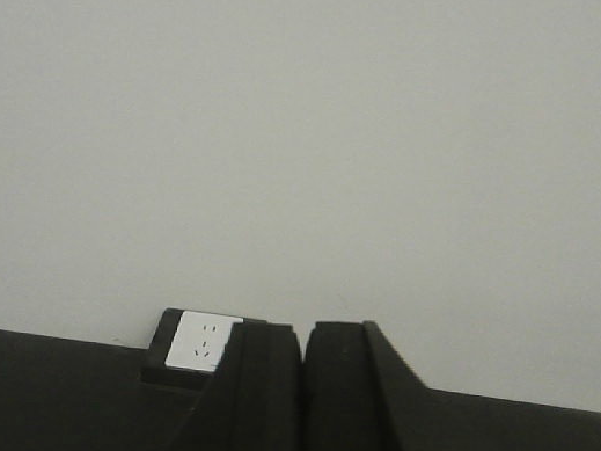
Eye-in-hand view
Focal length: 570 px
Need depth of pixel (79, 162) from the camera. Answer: Around 80.8 cm.
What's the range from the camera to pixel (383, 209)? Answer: Around 78.9 cm.
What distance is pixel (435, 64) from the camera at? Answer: Around 74.3 cm.
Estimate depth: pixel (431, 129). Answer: Around 76.1 cm.
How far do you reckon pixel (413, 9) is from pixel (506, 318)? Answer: Around 44.0 cm.
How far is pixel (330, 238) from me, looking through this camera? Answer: Around 80.4 cm.
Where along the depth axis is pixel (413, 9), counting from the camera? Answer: Around 73.1 cm.
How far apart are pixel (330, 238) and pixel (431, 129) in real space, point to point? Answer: Around 20.3 cm.
